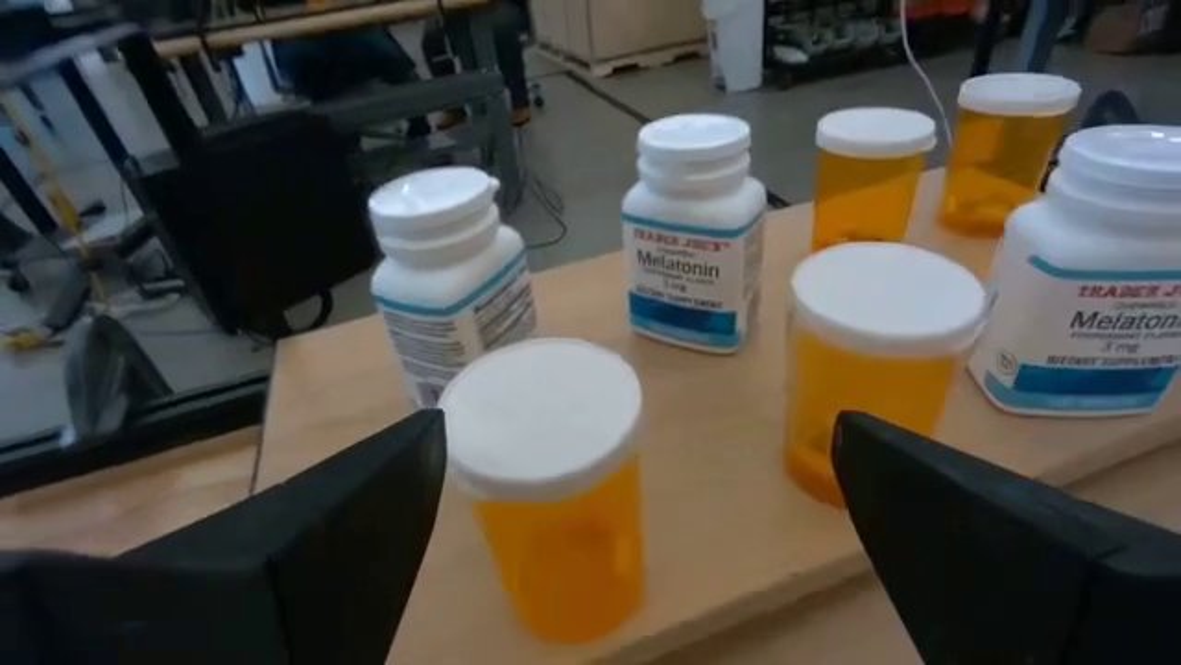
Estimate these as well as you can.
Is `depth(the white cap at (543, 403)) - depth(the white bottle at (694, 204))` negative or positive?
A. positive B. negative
B.
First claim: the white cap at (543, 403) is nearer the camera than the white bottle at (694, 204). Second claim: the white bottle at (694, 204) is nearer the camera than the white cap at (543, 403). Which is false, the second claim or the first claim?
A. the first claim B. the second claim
B.
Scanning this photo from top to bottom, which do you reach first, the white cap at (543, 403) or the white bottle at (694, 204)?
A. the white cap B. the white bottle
B.
